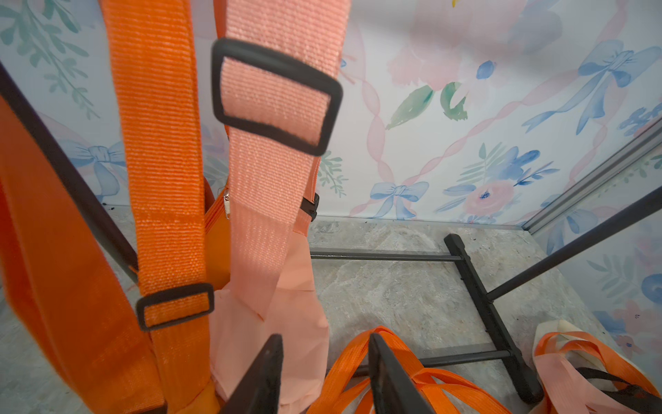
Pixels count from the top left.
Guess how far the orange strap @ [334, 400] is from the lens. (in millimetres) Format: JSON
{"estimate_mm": 299}
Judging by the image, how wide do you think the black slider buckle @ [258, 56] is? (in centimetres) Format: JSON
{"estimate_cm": 2.7}
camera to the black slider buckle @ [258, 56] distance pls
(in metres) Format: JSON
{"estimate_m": 0.070}
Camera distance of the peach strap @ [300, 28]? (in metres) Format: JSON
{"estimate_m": 0.068}
